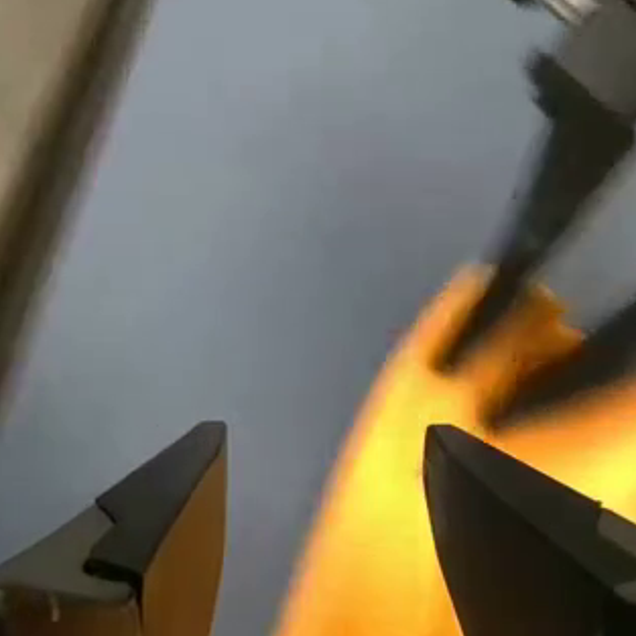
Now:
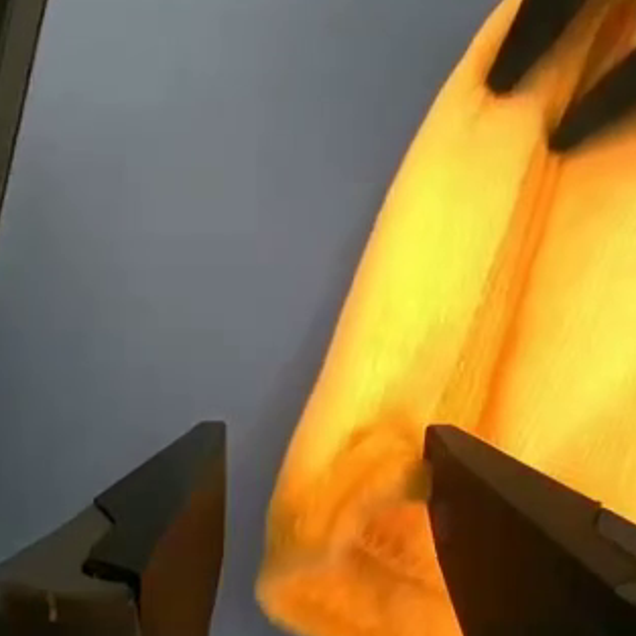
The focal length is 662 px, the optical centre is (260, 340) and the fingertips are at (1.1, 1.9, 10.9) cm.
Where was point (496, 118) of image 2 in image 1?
[438, 394]
